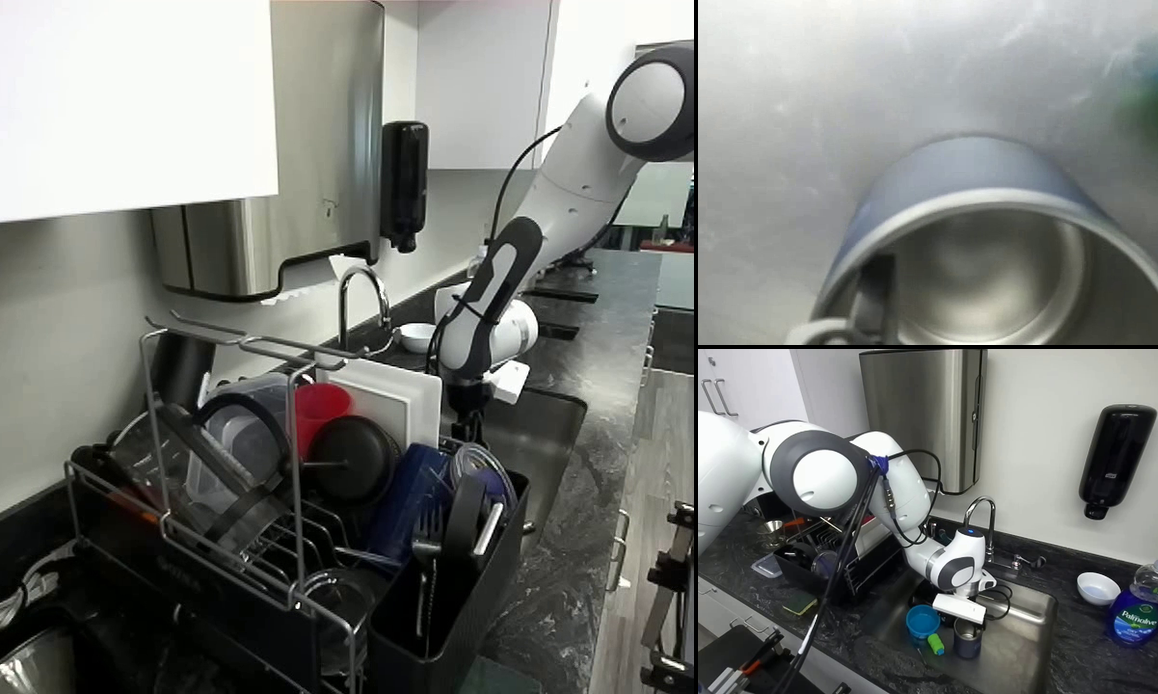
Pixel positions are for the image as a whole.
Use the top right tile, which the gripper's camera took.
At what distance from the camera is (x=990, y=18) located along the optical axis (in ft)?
0.743

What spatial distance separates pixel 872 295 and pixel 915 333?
10.3 centimetres

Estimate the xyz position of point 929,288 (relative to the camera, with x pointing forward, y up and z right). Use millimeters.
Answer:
(236, -41, 1)

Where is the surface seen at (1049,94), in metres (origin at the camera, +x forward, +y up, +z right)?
(0.231, 0.027, 0.041)

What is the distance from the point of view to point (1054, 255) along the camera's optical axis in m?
0.232

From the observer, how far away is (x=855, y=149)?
236 mm

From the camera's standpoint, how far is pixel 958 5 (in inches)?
8.90

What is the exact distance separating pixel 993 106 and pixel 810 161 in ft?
0.216

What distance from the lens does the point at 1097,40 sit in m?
0.227

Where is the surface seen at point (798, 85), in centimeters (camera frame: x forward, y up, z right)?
(23.3, 2.9, -4.3)

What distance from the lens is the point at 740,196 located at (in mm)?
240

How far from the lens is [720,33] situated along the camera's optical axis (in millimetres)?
230

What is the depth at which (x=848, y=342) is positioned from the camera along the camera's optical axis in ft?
0.378

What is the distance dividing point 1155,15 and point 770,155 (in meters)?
0.139

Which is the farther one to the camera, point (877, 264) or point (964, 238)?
point (964, 238)

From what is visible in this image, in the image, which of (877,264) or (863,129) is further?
(863,129)

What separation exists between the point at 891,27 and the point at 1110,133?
0.272 ft

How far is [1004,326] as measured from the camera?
0.771ft

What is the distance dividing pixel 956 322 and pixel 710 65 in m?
0.121

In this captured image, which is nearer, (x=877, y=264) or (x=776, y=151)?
(x=877, y=264)
